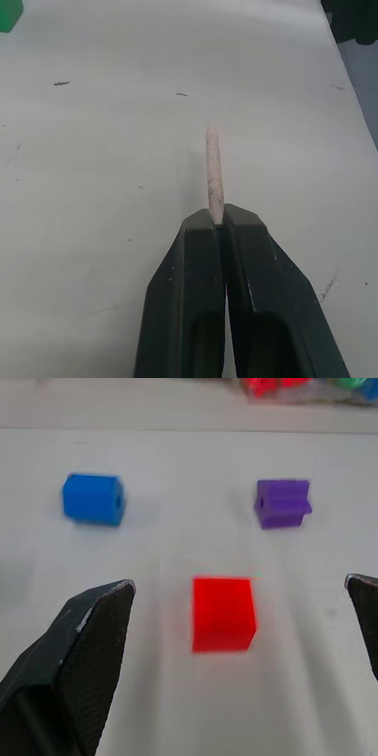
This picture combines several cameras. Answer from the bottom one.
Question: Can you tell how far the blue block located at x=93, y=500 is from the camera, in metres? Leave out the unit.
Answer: 0.201

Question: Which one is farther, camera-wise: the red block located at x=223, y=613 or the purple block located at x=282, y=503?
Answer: purple block

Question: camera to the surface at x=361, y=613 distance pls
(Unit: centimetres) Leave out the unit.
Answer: 9.2

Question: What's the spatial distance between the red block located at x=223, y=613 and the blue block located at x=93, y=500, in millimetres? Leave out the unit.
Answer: 113

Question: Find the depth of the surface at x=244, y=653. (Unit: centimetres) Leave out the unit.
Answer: 16.3

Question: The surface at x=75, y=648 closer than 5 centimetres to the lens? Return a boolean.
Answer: false

